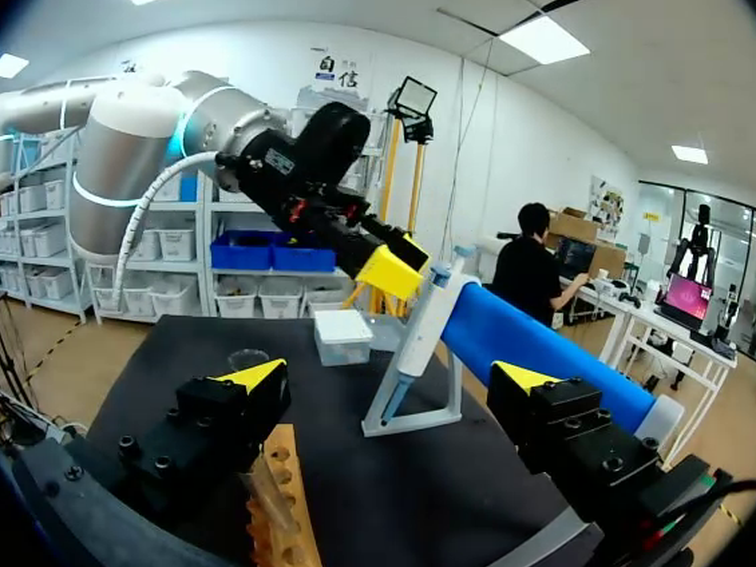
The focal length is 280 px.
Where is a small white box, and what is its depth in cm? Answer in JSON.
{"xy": [343, 334], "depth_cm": 54.5}
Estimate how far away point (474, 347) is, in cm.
24.0
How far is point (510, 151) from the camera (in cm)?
266.8
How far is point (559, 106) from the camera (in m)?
2.733
